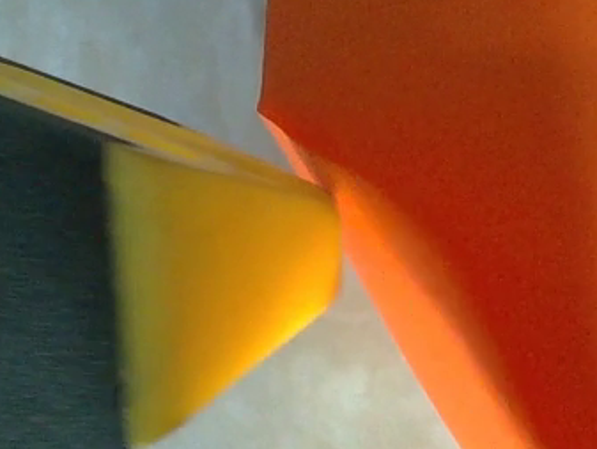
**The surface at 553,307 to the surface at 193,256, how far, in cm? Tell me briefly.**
Between the surface at 553,307 and the surface at 193,256, the distance is 6.0 cm.

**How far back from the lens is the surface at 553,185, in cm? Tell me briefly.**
From where the picture was taken, the surface at 553,185 is about 10.8 cm away.

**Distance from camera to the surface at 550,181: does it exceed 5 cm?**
yes

